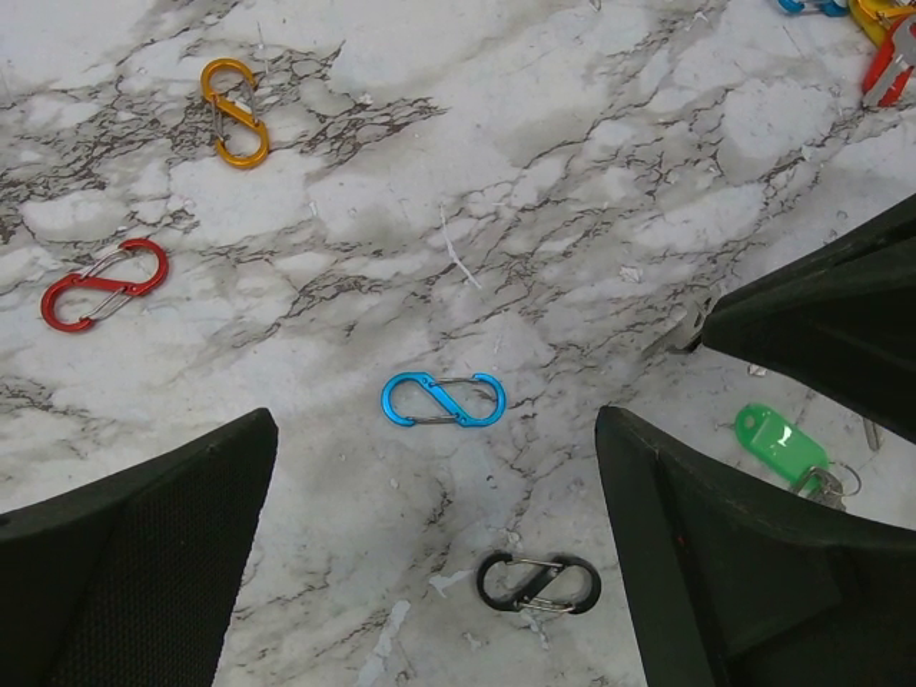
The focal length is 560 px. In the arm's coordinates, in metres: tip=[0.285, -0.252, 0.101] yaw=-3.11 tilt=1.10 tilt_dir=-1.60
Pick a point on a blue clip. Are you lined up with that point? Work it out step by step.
Blue clip: at (441, 400)
Going straight down, the gripper lands at: (417, 440)
Offset right in the image ≈ 0.010 m
Offset up in the image ≈ 0.017 m
Image right, in the arm's axes = (cos(yaw), sin(yaw)) = (cos(-3.11), sin(-3.11)) = (-1.000, -0.032)
Image up, in the arm's axes = (-sin(yaw), cos(yaw)) = (0.032, -1.000)
Move = offset right · image right + offset up · image up = 0.010 · (-1.000, -0.032) + 0.017 · (0.032, -1.000) = (-0.009, -0.017) m
Target = tip + move = (0.285, -0.252) + (-0.009, -0.017) = (0.276, -0.269) m
Distance to move = √((-0.009)² + (-0.017)²) = 0.019 m
Lined up (within 0.02 m)? 0.019 < 0.02, so yes
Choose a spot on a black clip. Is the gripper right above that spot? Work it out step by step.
Black clip: at (540, 581)
Going straight down, the gripper lands at: (417, 440)
Offset right in the image ≈ 0.050 m
Offset up in the image ≈ -0.057 m
Image right, in the arm's axes = (cos(yaw), sin(yaw)) = (cos(-3.11), sin(-3.11)) = (-1.000, -0.032)
Image up, in the arm's axes = (-sin(yaw), cos(yaw)) = (0.032, -1.000)
Move = offset right · image right + offset up · image up = 0.050 · (-1.000, -0.032) + (-0.057) · (0.032, -1.000) = (-0.052, 0.055) m
Target = tip + move = (0.285, -0.252) + (-0.052, 0.055) = (0.233, -0.197) m
Distance to move = √((-0.052)² + 0.055²) = 0.076 m
Lined up (within 0.02 m)? 0.076 ≥ 0.02, so no
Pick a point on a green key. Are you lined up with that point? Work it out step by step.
Green key: at (780, 442)
Going straight down, the gripper lands at: (417, 440)
Offset right in the image ≈ 0.164 m
Offset up in the image ≈ -0.001 m
Image right, in the arm's axes = (cos(yaw), sin(yaw)) = (cos(-3.11), sin(-3.11)) = (-1.000, -0.032)
Image up, in the arm's axes = (-sin(yaw), cos(yaw)) = (0.032, -1.000)
Move = offset right · image right + offset up · image up = 0.164 · (-1.000, -0.032) + (-0.001) · (0.032, -1.000) = (-0.164, -0.004) m
Target = tip + move = (0.285, -0.252) + (-0.164, -0.004) = (0.121, -0.256) m
Distance to move = √((-0.164)² + (-0.004)²) = 0.164 m
Lined up (within 0.02 m)? 0.164 ≥ 0.02, so no
